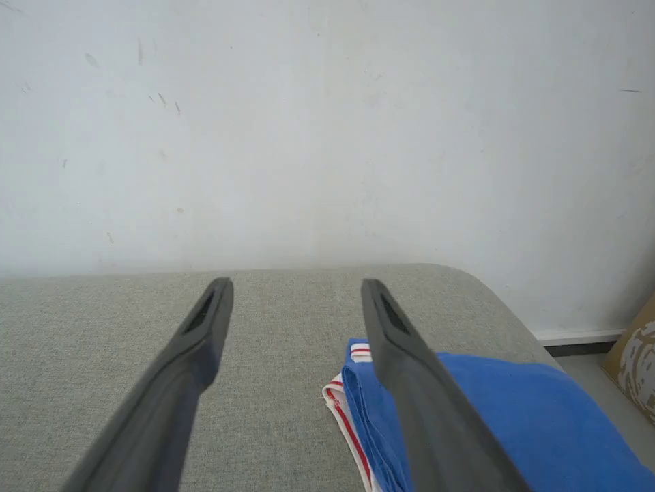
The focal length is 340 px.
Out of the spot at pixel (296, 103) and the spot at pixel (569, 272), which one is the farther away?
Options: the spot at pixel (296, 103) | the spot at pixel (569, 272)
the spot at pixel (569, 272)
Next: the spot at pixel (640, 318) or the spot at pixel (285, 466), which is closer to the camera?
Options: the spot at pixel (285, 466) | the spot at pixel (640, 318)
the spot at pixel (285, 466)
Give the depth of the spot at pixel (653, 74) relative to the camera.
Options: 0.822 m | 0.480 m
0.480 m
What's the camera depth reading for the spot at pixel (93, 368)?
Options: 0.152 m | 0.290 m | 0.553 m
0.290 m
